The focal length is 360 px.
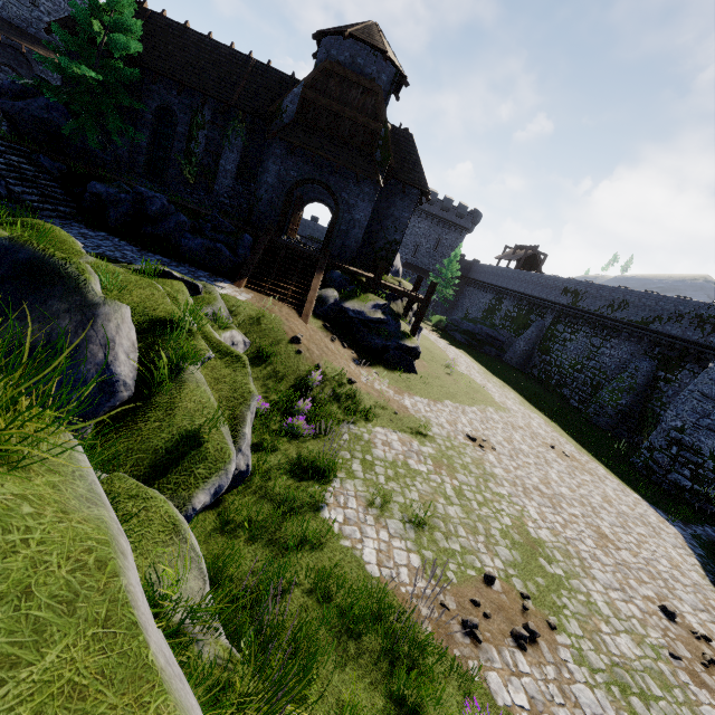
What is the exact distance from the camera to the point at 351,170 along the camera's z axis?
19578 millimetres

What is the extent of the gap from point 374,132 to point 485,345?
2719 cm

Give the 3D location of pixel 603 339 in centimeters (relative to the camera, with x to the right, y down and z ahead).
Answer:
(2075, -155, 3011)

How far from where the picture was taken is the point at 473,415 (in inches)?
668

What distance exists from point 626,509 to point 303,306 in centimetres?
1498

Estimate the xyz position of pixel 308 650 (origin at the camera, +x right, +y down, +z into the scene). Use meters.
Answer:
(-0.65, 3.90, 4.76)

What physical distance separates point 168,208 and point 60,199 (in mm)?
4029

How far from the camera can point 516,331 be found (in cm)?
4225

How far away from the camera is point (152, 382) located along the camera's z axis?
5828 mm

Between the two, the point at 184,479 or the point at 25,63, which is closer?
the point at 184,479

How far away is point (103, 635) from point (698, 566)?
54.7ft

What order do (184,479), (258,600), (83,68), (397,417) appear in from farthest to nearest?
1. (83,68)
2. (397,417)
3. (184,479)
4. (258,600)

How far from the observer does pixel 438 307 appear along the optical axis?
58531 millimetres

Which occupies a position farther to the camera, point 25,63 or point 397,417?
point 25,63

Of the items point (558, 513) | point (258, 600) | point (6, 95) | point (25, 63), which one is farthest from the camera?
point (25, 63)

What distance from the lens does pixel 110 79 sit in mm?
17938

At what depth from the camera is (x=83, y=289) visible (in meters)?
5.35

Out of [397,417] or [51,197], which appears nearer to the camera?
[397,417]

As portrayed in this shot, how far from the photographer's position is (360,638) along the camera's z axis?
16.9ft

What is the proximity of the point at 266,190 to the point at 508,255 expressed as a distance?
4077cm

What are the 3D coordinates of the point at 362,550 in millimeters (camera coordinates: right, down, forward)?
(96, 3674, 6816)

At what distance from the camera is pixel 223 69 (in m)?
20.6

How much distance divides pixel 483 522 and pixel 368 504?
3.27 meters
